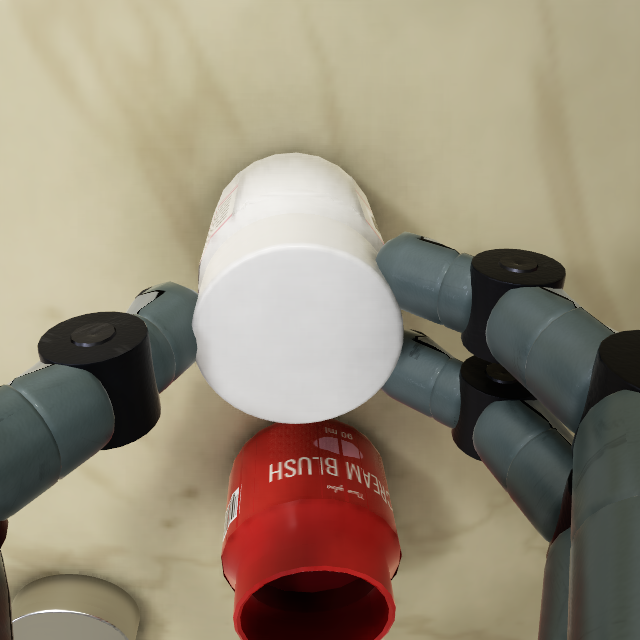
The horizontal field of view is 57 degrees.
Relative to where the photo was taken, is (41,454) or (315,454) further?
(315,454)

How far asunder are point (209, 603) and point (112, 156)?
19.9 centimetres

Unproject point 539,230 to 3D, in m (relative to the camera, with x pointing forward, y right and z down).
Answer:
(0.179, 0.067, -0.027)

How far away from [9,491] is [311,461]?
116 millimetres

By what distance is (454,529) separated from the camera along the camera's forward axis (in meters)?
0.25

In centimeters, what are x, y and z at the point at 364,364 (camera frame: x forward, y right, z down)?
(12.3, 0.9, 0.9)

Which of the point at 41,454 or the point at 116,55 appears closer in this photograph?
the point at 41,454

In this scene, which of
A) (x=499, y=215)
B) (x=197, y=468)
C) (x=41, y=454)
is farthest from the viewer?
(x=197, y=468)

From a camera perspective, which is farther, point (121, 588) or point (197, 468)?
point (121, 588)

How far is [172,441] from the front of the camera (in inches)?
8.37

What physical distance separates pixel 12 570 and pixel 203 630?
0.290 feet

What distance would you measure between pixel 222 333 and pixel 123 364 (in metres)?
0.02

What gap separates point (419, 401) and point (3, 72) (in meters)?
0.13

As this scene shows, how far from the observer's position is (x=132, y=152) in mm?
160

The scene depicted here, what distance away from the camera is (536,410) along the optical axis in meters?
0.10

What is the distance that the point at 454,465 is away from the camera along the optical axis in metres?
0.23

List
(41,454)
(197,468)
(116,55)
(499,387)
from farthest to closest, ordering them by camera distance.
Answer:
(197,468)
(116,55)
(499,387)
(41,454)

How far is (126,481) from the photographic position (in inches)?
8.71

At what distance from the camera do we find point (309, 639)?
0.625ft

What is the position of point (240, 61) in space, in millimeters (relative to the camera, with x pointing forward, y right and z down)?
(150, -20, -66)

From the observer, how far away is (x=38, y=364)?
0.10m

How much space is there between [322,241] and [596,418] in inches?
2.30

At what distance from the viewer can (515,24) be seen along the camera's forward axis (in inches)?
5.87
